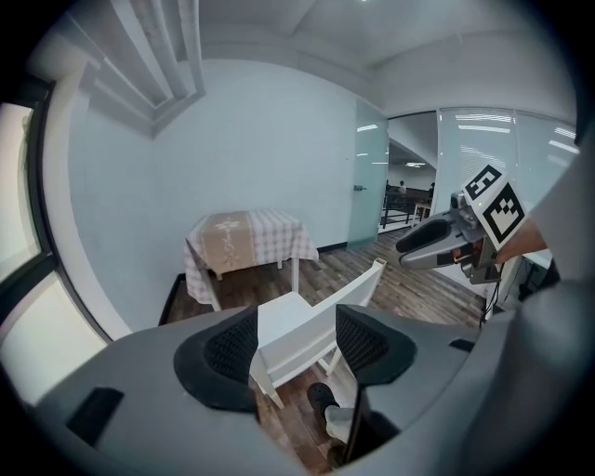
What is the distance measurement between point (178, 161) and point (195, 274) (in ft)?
3.580

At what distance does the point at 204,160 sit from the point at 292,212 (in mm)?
1111

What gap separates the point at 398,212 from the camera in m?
3.810

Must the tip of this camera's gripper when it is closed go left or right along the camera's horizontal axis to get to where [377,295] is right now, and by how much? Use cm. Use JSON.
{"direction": "right", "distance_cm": 81.8}

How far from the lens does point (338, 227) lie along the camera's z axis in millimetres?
2110

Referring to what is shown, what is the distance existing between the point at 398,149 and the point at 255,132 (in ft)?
11.546

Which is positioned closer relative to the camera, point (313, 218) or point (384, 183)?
point (313, 218)

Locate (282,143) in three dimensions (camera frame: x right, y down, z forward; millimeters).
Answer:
(-174, -1024, 1374)

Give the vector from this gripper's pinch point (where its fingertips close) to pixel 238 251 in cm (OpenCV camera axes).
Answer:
(-40.3, 4.7, 77.7)

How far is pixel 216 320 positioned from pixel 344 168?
7.111 feet

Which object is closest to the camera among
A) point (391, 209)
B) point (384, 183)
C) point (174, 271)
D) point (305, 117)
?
point (174, 271)

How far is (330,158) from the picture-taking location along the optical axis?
1694 millimetres

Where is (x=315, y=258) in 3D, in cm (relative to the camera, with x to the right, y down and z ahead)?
(13.9, 17.7, 108.9)

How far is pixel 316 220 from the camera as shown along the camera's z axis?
74.27 inches

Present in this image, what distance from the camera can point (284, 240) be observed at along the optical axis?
3.328 ft

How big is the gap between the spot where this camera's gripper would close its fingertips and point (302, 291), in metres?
1.348

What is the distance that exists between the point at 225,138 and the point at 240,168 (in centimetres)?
33.7

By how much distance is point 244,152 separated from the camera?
1251 mm

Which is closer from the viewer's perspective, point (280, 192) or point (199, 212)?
point (199, 212)

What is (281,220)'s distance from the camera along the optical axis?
1.027m

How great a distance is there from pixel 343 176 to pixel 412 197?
3.227 metres

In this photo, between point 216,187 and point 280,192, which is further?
point 280,192

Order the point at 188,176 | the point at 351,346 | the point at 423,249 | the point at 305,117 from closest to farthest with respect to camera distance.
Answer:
the point at 351,346 < the point at 423,249 < the point at 188,176 < the point at 305,117

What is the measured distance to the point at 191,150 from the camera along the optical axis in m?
1.019

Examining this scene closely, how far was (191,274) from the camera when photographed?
2.508ft

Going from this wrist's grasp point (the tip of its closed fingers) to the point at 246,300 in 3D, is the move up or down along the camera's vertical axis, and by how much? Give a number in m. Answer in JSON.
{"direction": "down", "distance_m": 0.553}

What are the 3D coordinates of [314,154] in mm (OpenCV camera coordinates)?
(207, -1010, 1582)
